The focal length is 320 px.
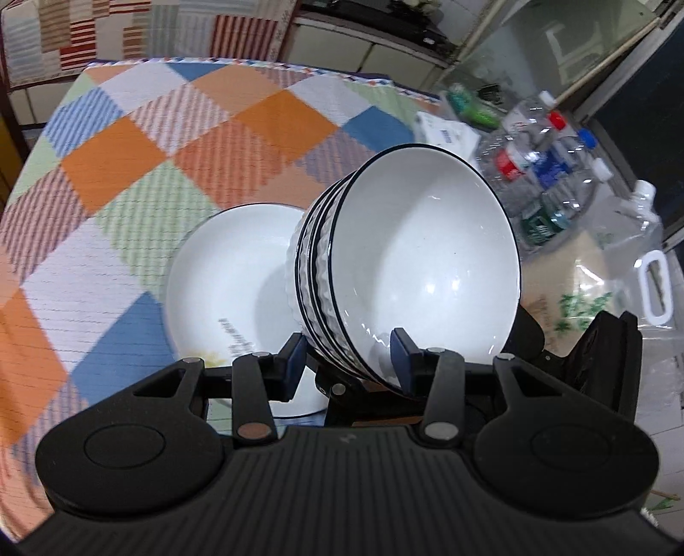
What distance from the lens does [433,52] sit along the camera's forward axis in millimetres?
1185

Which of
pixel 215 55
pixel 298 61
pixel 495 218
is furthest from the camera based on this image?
pixel 298 61

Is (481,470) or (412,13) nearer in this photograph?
(481,470)

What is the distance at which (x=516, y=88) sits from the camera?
31.56 inches

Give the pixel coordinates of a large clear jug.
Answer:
[632, 265]

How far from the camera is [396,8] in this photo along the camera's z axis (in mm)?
1085

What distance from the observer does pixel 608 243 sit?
312mm

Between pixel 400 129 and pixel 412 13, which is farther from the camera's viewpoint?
pixel 412 13

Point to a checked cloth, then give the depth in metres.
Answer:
[149,141], 0.346 metres

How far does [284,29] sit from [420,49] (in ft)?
1.977

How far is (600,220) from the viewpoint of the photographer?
1.086ft

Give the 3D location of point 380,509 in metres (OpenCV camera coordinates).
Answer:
(0.006, 0.042, 0.043)

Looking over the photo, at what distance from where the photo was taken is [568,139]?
37.0 cm

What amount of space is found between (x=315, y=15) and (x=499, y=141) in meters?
0.957

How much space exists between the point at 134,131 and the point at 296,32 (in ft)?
3.197

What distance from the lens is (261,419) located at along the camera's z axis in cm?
6.6

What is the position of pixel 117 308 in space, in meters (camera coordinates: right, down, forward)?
(-0.226, 0.040, 0.255)

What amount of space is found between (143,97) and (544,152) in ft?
2.085

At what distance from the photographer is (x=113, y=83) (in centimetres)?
36.1

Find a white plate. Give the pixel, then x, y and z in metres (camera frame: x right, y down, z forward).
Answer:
(226,294), at (-0.111, 0.025, 0.282)
